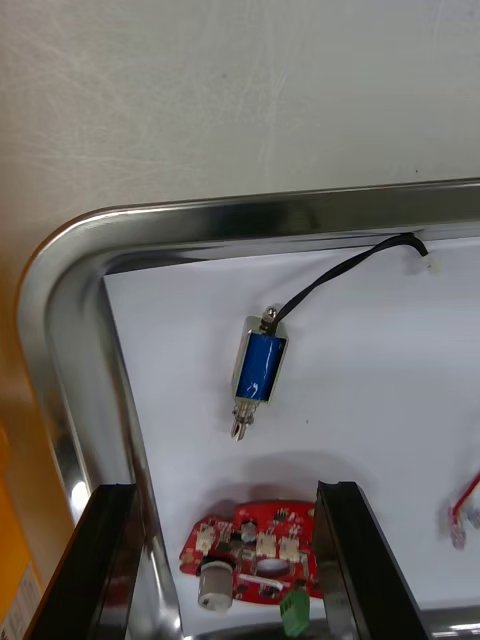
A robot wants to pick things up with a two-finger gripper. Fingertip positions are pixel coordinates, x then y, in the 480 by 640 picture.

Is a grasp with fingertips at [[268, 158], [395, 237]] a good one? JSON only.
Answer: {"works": false, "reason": "misses"}

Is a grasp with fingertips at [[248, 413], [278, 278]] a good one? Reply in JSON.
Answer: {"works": false, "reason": "slips"}

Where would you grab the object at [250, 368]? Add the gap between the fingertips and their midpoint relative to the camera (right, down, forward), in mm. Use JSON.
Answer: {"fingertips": [[212, 328], [307, 368]], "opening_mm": 42, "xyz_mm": [12, 15, 154]}

